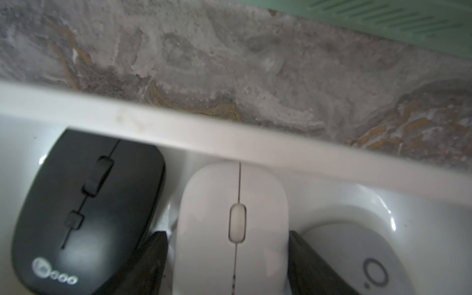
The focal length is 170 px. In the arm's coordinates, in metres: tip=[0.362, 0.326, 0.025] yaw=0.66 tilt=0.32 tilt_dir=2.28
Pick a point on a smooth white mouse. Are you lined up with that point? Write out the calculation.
Smooth white mouse: at (231, 255)
Going straight down, the gripper lands at: (235, 240)
Offset right in the picture ~ -0.002 m
Offset up in the picture ~ 0.008 m (measured in the arm's xy plane; from this camera angle, the point appears below the landing spot)
Picture right, in the arm's axes = (cos(yaw), sin(yaw)) = (cos(0.66), sin(0.66)) = (0.790, 0.613)
Picture up, in the arm's axes = (-sin(yaw), cos(yaw)) = (-0.613, 0.790)
Move = offset right * picture right + offset up * picture up = -0.002 * (0.790, 0.613) + 0.008 * (-0.613, 0.790) = (-0.006, 0.005) m
Target = tip + move = (0.362, 0.326) + (-0.006, 0.005) = (0.356, 0.331) m
Distance to move = sqrt((-0.006)**2 + 0.005**2) = 0.008 m
Lined up (within 0.02 m)? 0.008 < 0.02, so yes
